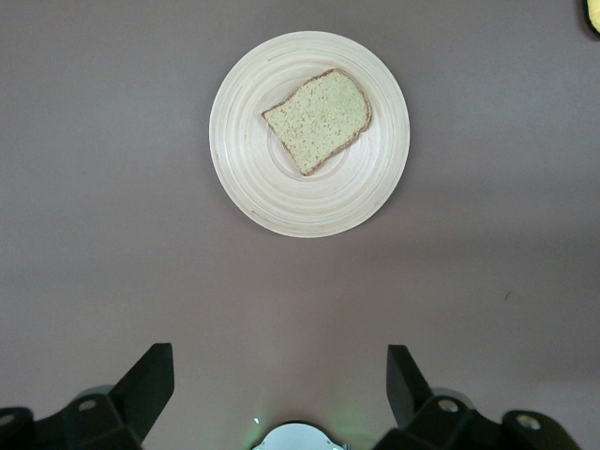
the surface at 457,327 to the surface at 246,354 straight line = 38.7 cm
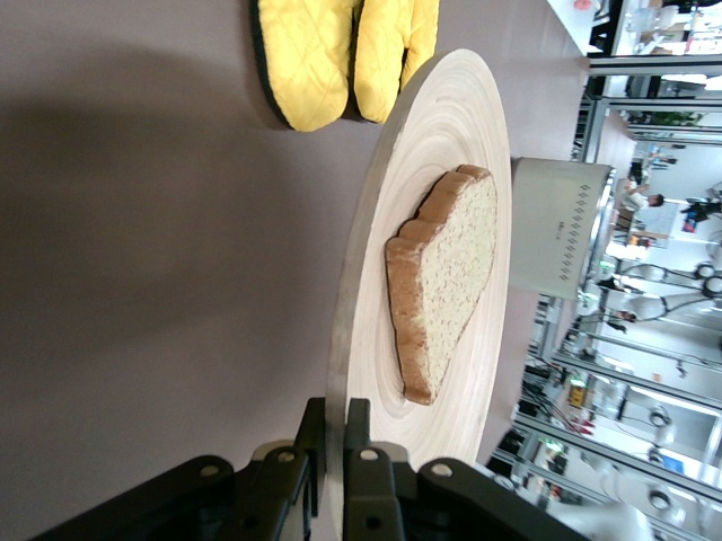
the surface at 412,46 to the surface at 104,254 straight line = 33.0 cm
